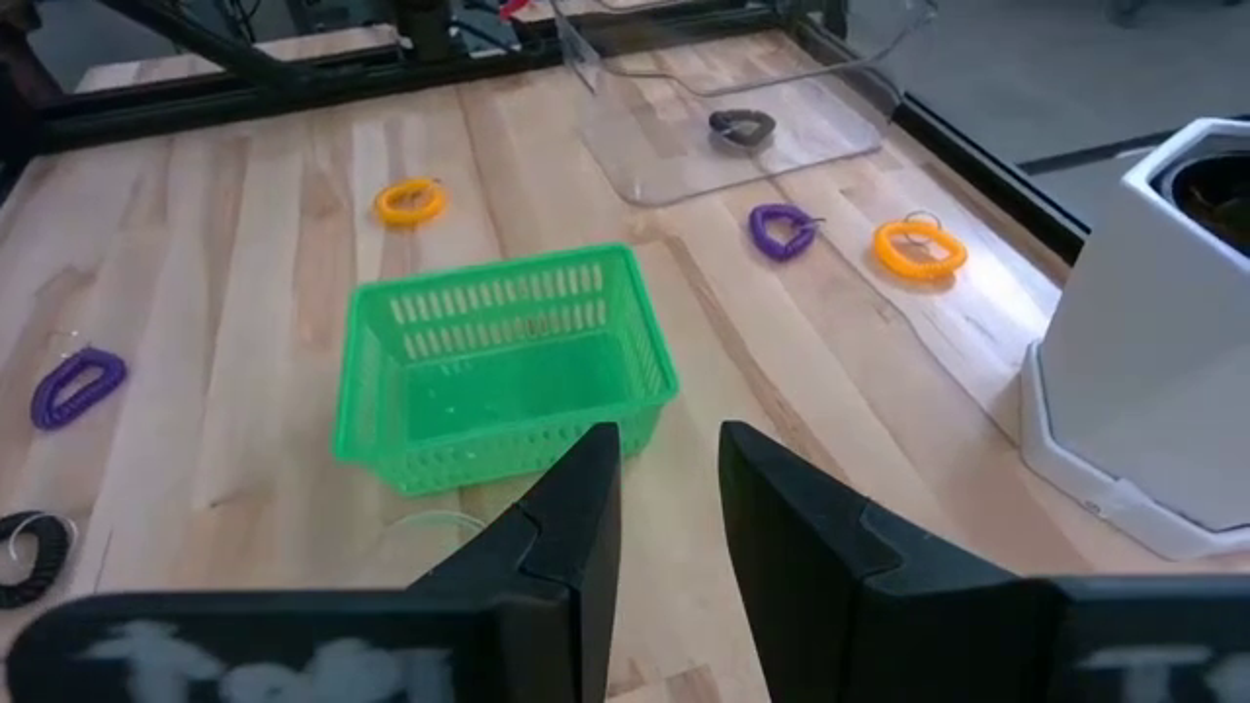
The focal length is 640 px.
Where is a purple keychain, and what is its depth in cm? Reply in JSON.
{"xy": [805, 223], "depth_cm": 44.5}
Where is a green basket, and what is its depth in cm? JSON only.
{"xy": [504, 352], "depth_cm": 37.5}
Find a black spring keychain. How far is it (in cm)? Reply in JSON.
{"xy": [32, 524], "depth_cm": 30.4}
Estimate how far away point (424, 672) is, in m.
0.036
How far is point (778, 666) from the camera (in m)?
0.080
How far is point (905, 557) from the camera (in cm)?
6.3
